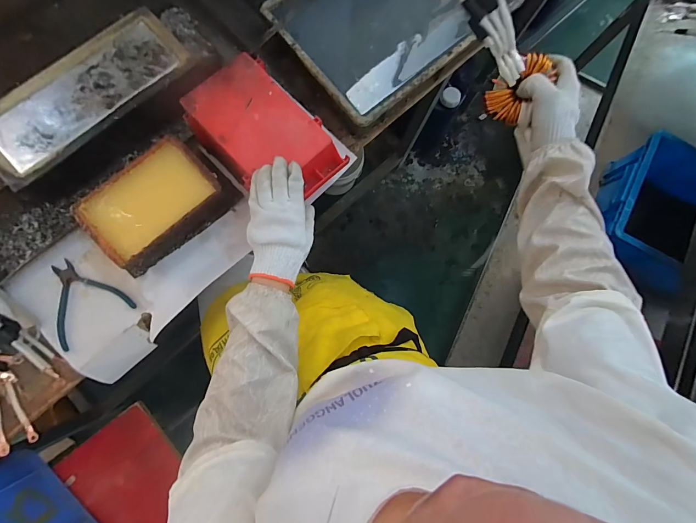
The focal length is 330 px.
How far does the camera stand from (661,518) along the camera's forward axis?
0.17 metres

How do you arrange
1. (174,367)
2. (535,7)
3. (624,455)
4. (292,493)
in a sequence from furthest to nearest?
(174,367) → (535,7) → (292,493) → (624,455)

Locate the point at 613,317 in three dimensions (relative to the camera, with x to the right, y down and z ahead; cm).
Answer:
(26.7, 5.6, 33.1)

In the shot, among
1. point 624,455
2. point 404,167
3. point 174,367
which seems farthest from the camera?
point 404,167

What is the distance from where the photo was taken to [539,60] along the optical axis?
0.44 m

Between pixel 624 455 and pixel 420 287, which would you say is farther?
pixel 420 287

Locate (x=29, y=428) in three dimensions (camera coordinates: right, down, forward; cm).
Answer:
(-50.6, 26.5, 52.5)

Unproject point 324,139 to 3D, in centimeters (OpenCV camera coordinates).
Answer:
(-3.7, -18.8, 51.1)

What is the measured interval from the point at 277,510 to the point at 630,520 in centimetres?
21.8

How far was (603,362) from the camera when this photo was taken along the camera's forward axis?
0.27 metres

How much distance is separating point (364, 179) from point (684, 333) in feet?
3.56

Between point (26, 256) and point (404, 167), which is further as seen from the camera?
point (404, 167)

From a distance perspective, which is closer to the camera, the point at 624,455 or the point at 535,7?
the point at 624,455

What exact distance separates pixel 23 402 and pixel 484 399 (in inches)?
28.28

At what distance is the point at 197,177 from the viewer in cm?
54.2

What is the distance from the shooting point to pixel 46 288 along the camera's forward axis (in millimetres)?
555

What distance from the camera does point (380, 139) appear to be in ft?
4.52

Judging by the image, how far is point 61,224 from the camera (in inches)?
22.58

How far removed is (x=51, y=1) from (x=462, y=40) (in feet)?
2.61

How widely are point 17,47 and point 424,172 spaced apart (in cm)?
132.1

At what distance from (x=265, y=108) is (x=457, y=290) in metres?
1.07

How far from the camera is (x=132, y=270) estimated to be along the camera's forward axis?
1.825 feet

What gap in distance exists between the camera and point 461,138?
5.078 feet
